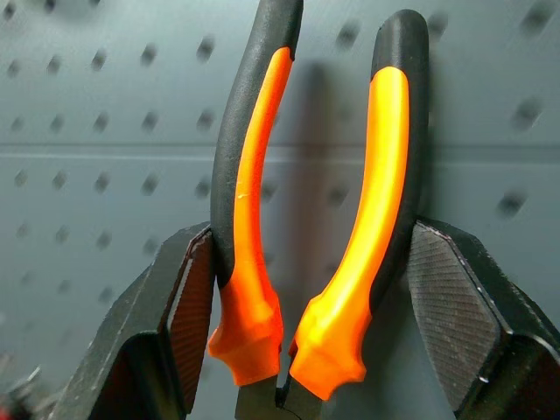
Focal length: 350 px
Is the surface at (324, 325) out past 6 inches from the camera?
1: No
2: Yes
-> 1
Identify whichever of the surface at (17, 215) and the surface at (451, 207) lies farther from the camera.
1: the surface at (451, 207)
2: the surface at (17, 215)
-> 2
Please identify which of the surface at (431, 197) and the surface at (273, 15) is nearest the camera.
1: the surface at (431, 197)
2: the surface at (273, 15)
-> 2
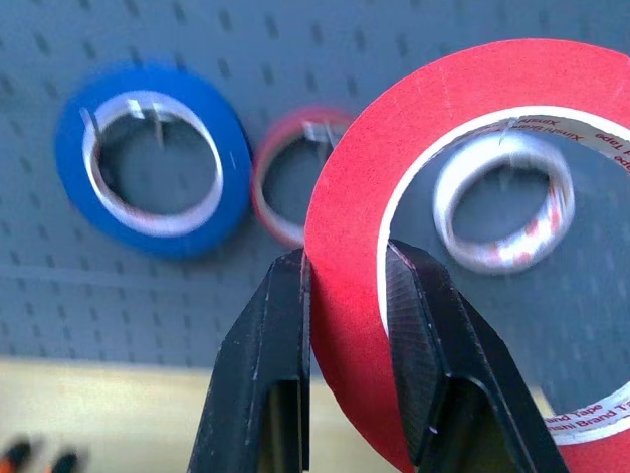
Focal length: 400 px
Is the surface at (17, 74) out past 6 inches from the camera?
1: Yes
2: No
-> 1
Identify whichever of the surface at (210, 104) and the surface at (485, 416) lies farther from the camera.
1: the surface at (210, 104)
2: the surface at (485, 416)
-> 1
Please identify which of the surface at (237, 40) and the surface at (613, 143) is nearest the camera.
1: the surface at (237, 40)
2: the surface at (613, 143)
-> 2
